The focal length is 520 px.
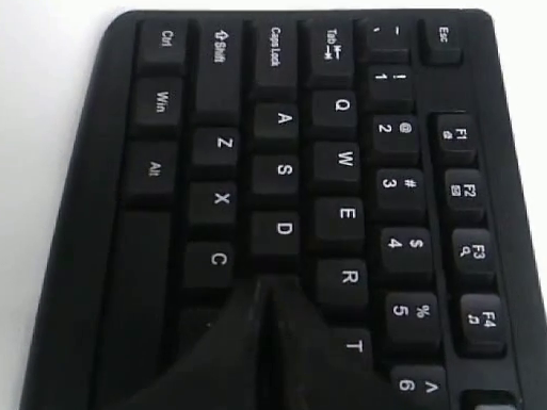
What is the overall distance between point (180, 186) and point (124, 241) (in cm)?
2.4

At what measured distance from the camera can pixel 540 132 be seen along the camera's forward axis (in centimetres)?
19.1

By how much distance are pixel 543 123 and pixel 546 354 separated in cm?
8.6

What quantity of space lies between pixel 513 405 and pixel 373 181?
7.1cm

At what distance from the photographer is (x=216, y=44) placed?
0.586 ft

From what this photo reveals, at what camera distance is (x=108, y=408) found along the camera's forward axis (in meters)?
0.140

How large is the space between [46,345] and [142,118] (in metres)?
0.074

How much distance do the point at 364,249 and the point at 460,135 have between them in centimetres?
4.8

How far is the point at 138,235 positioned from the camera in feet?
0.513

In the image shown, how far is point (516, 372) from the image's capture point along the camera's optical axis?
14.6 cm

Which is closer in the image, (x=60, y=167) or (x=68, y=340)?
(x=68, y=340)

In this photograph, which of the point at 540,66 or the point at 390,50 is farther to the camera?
the point at 540,66

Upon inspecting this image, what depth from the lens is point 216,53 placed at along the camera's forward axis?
17.7 cm

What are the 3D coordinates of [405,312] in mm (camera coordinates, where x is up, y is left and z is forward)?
(-30, -37, 148)

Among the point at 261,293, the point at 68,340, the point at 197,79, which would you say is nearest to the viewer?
the point at 261,293

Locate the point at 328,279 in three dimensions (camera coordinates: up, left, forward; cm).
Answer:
(-2.1, -1.6, 15.1)

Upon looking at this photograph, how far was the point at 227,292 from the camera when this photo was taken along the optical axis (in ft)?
0.492

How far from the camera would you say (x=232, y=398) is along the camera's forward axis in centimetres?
6.7

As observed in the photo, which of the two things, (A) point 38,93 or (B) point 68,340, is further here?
(A) point 38,93

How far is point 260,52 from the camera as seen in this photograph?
0.581ft

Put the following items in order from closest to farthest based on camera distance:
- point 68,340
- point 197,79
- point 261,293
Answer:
1. point 261,293
2. point 68,340
3. point 197,79

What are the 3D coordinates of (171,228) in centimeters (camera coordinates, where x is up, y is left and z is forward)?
(-0.7, 3.1, 15.7)

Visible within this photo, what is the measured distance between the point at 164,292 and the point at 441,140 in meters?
0.097
